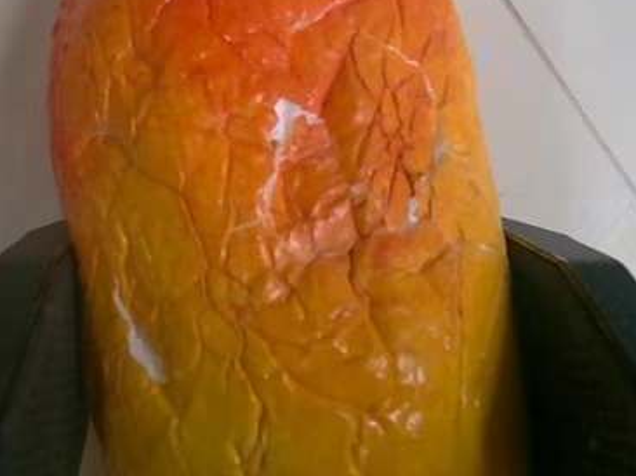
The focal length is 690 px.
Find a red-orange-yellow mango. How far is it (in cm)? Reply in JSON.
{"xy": [284, 223], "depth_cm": 6.4}
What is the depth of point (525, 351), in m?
0.077
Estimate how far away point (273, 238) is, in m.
0.064
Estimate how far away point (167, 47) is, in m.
0.068
